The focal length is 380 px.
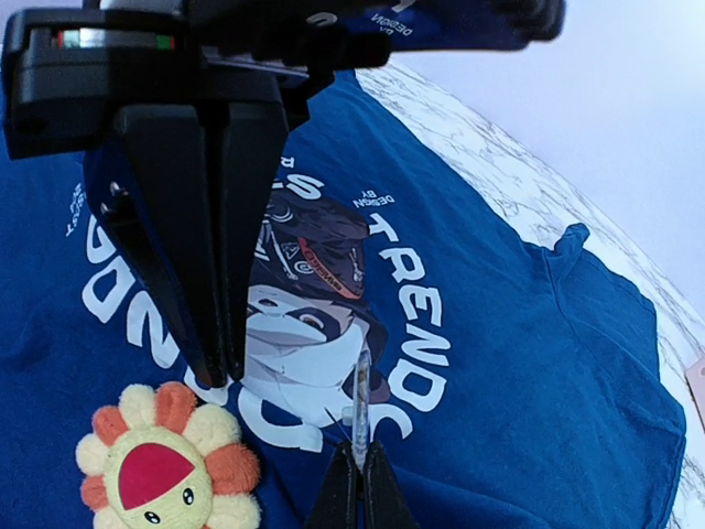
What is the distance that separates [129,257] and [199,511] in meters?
0.084

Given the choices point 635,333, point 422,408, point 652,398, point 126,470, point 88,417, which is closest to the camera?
point 126,470

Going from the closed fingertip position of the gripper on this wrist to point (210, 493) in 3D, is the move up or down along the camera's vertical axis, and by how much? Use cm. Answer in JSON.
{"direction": "down", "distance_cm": 2.1}

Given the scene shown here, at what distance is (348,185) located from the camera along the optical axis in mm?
282

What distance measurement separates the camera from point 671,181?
0.381m

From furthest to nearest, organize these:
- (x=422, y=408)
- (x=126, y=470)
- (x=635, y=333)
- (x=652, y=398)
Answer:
(x=635, y=333) → (x=652, y=398) → (x=422, y=408) → (x=126, y=470)

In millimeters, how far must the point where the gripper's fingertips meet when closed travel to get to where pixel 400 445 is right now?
67

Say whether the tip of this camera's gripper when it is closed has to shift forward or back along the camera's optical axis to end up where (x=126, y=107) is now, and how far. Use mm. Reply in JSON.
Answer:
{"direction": "back", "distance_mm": 28}

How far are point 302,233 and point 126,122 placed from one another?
16.3 centimetres

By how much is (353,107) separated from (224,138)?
34.6cm

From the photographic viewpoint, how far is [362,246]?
237 millimetres

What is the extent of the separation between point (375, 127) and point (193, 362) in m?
0.327

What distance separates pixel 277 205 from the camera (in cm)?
23.5

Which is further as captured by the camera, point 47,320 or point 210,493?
point 47,320

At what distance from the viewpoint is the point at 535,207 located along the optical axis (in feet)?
1.254

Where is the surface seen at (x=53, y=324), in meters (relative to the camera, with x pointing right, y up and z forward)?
(-0.137, -0.028, 0.131)

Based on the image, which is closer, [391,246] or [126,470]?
[126,470]

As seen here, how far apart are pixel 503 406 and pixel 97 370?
0.198 metres

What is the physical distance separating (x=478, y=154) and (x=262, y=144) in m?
0.397

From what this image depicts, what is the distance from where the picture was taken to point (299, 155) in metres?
0.290

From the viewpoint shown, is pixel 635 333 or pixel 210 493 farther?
pixel 635 333

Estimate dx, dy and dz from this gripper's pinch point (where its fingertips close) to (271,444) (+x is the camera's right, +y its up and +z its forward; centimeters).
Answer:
(-3.1, -1.3, 2.9)

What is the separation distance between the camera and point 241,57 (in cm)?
8.6

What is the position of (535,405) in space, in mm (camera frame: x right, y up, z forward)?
(104, -81, 189)

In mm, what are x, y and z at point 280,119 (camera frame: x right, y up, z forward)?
(-20, 38, 93)

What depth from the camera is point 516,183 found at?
40.9cm

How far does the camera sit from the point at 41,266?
146 millimetres
